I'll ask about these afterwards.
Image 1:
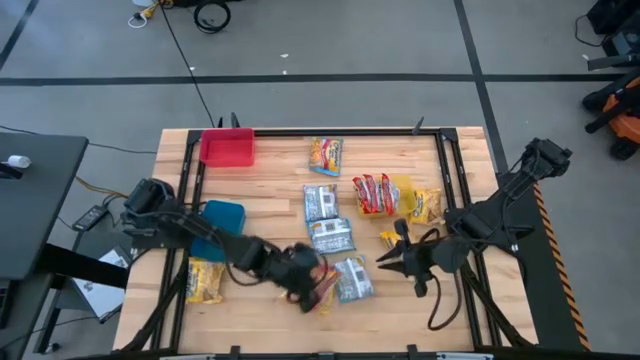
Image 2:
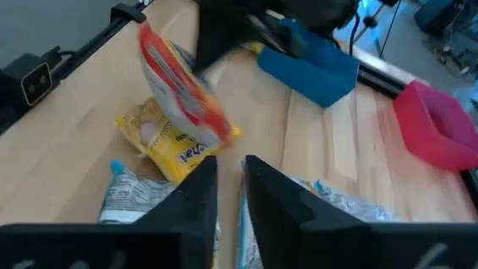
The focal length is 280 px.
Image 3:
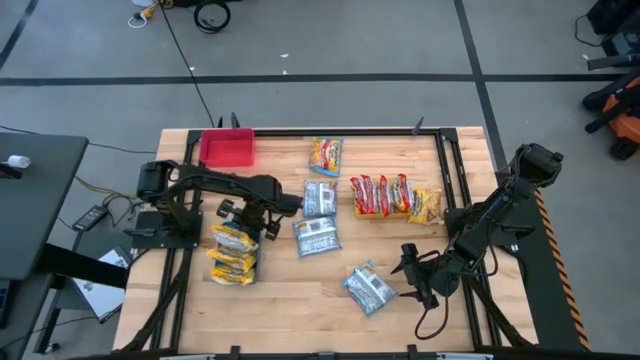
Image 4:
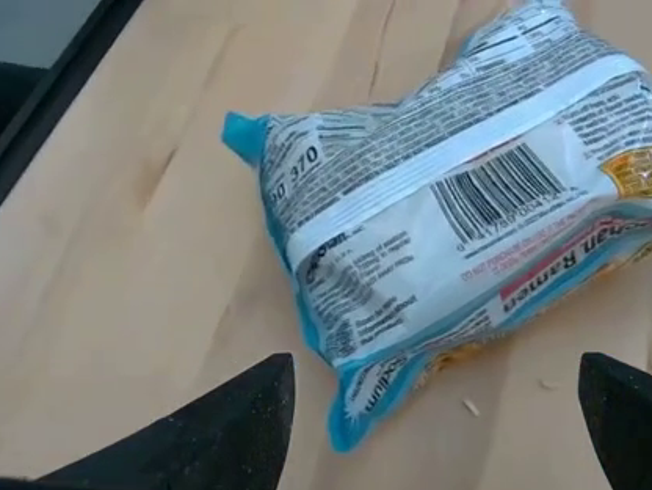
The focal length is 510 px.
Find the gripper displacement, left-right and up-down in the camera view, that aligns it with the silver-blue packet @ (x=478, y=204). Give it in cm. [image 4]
right by 1.1; up by 2.8
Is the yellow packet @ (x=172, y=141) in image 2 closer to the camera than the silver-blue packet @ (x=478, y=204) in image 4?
no
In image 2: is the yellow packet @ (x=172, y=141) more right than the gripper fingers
no
